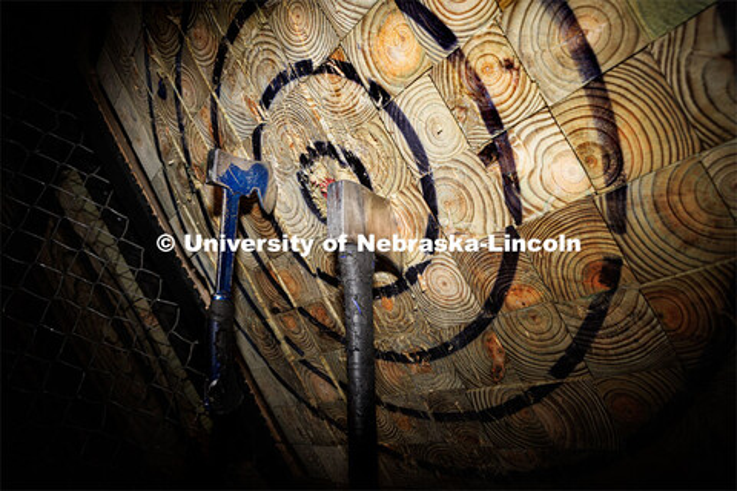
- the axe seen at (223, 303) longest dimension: 32.6 cm
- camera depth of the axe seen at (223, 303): 52.7 cm
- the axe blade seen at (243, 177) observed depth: 51.8 cm
